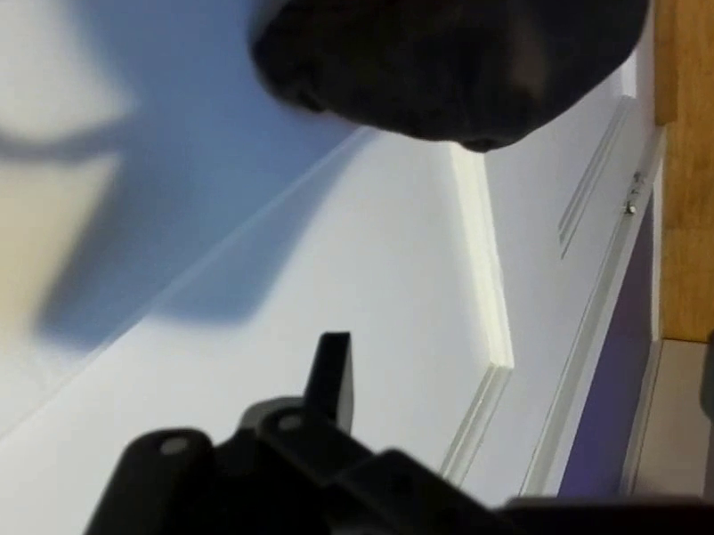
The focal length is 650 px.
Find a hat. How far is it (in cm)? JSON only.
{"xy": [452, 46], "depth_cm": 23.3}
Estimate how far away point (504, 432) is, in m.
0.554
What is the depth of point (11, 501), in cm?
18.5
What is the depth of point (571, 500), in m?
0.098
